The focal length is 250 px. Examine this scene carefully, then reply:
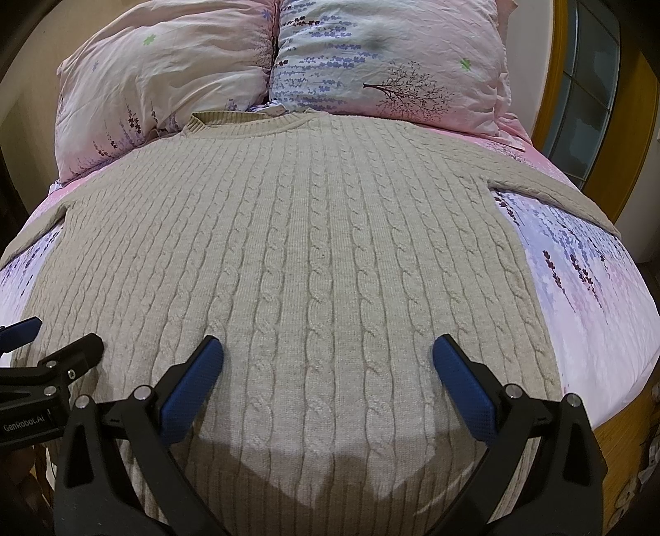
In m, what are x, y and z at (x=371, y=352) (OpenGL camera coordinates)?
(0.020, -0.038, -0.112)

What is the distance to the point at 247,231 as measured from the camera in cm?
16.5

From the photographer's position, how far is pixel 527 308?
4.75 inches

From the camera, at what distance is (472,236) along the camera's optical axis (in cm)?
16.0

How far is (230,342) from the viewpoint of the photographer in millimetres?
114

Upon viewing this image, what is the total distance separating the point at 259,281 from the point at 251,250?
0.026 m

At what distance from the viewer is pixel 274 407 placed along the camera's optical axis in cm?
9.5

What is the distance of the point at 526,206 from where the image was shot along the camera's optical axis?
0.207 m

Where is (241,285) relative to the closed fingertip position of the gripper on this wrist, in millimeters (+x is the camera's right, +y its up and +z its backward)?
(-50, 28, -6)

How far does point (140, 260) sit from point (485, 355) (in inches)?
8.95

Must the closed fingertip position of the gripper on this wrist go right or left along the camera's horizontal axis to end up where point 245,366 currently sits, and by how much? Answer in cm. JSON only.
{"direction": "left", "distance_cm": 3.9}

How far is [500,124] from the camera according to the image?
1.357 ft

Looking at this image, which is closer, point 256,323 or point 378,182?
point 256,323

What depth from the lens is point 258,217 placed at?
0.173m

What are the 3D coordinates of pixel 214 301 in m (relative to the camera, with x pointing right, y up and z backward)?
(-0.063, -0.017, -0.128)

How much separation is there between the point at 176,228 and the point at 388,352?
17.1 cm

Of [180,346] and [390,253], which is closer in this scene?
[180,346]

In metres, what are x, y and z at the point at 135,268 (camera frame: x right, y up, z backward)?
(-0.139, 0.001, -0.144)

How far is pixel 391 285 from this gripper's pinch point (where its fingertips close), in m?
0.044

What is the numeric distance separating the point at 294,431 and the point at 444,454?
0.214 feet

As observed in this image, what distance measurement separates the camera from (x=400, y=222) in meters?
0.171

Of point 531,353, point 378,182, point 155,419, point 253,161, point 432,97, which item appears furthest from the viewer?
point 432,97

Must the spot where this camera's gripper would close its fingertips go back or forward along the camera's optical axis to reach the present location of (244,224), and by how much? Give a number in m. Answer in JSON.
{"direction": "forward", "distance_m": 0.041}

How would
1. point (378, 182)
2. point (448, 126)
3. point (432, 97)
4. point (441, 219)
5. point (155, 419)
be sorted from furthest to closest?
1. point (448, 126)
2. point (432, 97)
3. point (378, 182)
4. point (441, 219)
5. point (155, 419)

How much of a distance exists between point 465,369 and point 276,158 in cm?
24.1

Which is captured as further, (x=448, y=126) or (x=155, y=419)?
(x=448, y=126)
